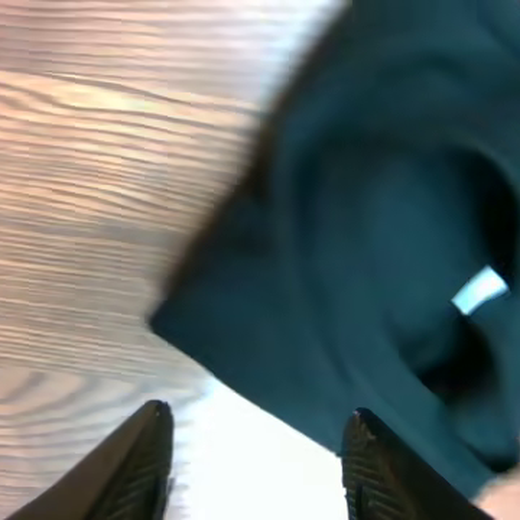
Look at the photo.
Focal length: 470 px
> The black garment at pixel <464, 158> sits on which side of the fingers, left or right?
right
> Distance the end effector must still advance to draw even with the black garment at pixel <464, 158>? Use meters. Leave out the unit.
0.15
